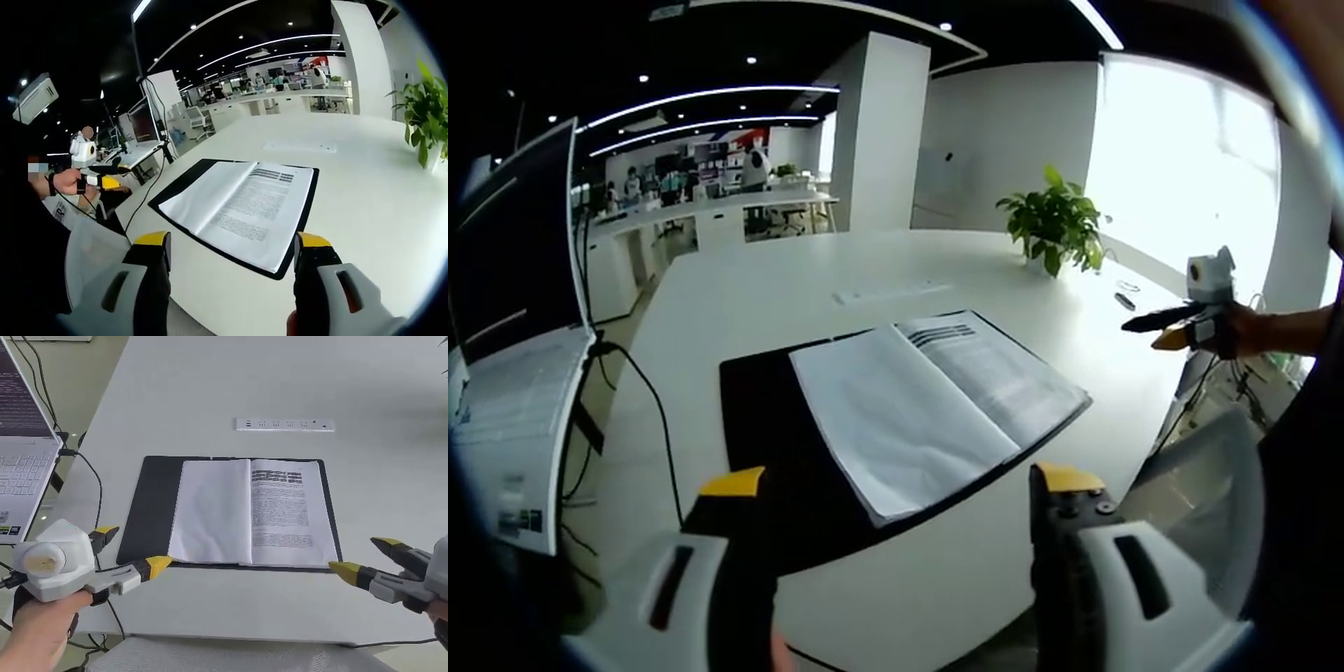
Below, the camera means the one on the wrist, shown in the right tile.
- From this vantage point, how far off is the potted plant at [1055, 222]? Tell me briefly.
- Estimated at 0.797 meters.
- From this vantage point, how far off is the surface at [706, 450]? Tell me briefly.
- Estimated at 0.261 meters.
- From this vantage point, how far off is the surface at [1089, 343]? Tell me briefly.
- Estimated at 0.552 meters.
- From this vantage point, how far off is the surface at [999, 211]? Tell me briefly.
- Estimated at 2.809 meters.
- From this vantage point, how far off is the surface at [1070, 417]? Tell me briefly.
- Estimated at 0.358 meters.
